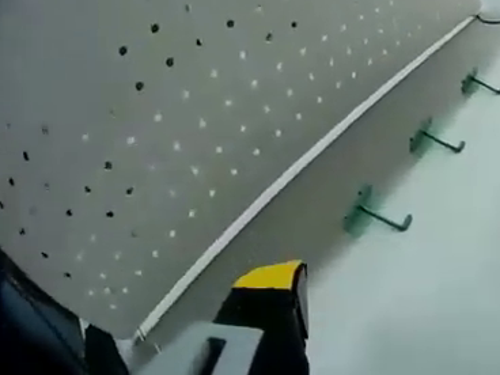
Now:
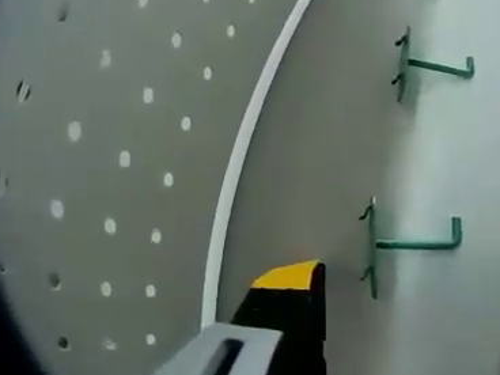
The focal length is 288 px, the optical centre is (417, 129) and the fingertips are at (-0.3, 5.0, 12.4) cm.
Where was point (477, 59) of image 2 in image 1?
[471, 145]
